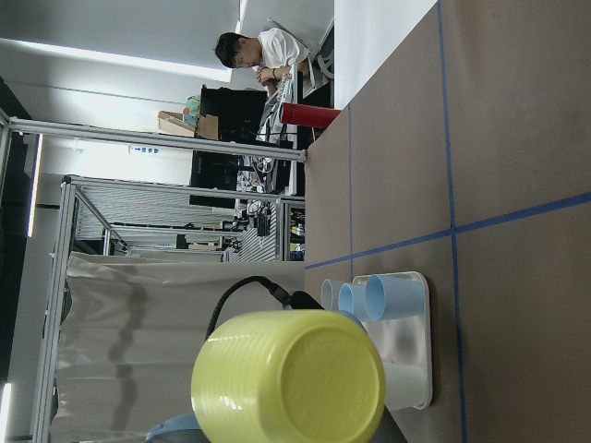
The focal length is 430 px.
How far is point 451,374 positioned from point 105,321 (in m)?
1.53

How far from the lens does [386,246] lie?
0.86m

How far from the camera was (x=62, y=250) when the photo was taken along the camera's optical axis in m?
1.75

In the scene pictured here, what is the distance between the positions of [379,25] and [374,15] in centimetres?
5.6

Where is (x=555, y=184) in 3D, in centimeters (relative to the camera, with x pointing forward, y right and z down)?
(47.2, 28.7, -4.0)

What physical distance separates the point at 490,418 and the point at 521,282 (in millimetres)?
183

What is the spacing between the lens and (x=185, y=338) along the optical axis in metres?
1.82

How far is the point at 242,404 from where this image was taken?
215mm

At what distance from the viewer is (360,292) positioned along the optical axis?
0.78 m

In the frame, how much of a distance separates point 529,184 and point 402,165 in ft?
1.05

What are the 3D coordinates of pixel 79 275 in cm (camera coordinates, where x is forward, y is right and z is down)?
(174.7, -88.7, 22.6)

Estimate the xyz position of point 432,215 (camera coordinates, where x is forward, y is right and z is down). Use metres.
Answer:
(0.703, 0.224, -0.008)

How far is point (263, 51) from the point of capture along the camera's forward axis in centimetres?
257.2

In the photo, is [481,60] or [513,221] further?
[481,60]

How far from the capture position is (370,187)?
0.95 meters

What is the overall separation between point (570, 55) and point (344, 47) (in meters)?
1.08

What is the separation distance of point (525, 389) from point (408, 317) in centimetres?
26.6

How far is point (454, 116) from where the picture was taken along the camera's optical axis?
0.66 m

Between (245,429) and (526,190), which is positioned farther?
(526,190)

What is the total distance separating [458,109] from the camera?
653mm

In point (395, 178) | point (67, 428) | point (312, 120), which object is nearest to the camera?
point (395, 178)

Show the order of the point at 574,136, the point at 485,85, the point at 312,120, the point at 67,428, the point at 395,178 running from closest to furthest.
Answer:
1. the point at 574,136
2. the point at 485,85
3. the point at 395,178
4. the point at 312,120
5. the point at 67,428

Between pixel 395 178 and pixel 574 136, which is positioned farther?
pixel 395 178
